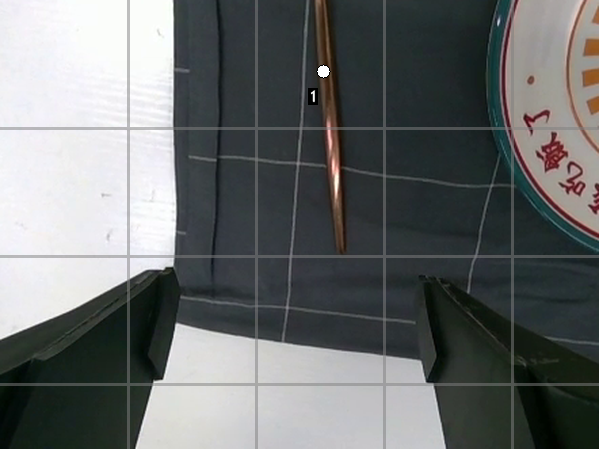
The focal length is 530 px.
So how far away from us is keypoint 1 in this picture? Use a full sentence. From the lens, keypoint 1 is about 0.249 metres away.
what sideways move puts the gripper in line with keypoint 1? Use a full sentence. The side offset from the fingertips to keypoint 1 works out to 0.009 metres right.
